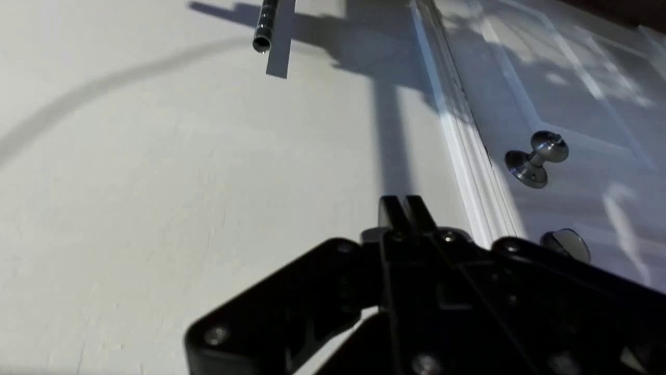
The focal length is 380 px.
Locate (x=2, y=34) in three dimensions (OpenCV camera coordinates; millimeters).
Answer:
(-319, -149, 366)

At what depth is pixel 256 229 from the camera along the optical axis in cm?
34.3

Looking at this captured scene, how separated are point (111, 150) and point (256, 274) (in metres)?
0.169

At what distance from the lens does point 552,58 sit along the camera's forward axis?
2.679ft

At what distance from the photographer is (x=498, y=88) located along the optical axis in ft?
2.193

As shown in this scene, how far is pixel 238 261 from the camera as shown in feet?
1.050

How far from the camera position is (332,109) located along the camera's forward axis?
46.7 cm

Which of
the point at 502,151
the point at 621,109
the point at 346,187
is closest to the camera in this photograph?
the point at 346,187

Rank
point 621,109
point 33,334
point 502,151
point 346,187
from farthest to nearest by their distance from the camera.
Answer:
1. point 621,109
2. point 502,151
3. point 346,187
4. point 33,334

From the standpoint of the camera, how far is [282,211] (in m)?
0.362

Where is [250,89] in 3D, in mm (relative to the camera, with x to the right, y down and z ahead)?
(-97, -114, 436)

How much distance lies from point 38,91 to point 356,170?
30.9 centimetres

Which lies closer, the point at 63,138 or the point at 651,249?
the point at 63,138

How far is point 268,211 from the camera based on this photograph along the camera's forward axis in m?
0.357

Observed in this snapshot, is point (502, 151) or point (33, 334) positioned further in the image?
point (502, 151)

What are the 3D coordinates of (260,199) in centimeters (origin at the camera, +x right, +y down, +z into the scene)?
(-7.0, 1.0, 36.1)

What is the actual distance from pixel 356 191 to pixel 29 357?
0.292 meters

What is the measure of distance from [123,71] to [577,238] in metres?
0.549

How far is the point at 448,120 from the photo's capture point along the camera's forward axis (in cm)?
52.0

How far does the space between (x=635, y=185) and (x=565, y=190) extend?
6.85 inches

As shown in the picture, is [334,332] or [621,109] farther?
[621,109]

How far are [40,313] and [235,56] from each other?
32.5cm

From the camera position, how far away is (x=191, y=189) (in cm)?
34.2
